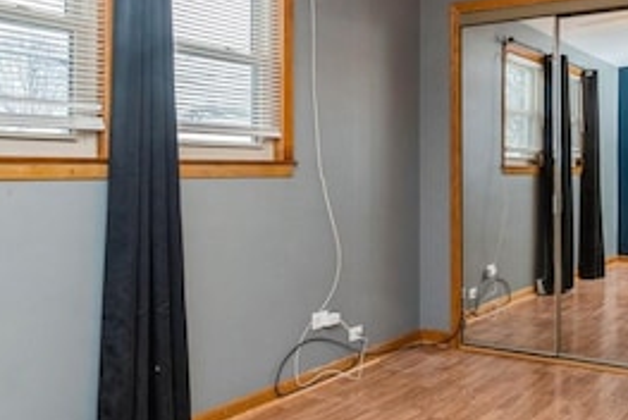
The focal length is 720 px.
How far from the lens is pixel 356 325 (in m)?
4.37

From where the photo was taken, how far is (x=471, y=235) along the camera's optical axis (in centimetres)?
491

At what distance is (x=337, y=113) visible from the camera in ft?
13.6

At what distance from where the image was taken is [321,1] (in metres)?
3.97

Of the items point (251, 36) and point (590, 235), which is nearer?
point (251, 36)

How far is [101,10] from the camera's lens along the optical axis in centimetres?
286

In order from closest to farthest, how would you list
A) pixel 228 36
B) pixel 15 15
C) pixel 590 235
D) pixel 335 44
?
pixel 15 15
pixel 228 36
pixel 335 44
pixel 590 235

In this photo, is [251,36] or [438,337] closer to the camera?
[251,36]

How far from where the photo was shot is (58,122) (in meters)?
2.76

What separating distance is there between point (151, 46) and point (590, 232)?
3317 millimetres

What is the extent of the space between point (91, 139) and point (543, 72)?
3089 mm

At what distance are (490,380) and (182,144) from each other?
2.17 metres

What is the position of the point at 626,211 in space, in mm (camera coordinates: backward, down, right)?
(-4666, 6, 2113)

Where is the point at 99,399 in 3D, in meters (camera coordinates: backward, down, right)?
(-2.91, 0.70, -0.79)

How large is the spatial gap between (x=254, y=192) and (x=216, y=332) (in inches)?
27.1

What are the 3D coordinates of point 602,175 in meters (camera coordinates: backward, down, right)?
(-4.79, -0.24, 2.00)

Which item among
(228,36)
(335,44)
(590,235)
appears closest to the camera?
(228,36)

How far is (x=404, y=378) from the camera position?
4.16 m

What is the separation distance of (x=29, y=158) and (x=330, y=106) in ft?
5.98

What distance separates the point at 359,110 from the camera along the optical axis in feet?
14.1

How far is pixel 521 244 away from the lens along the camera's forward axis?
5.04 metres

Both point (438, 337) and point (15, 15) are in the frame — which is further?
point (438, 337)

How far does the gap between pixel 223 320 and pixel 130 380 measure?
2.25ft
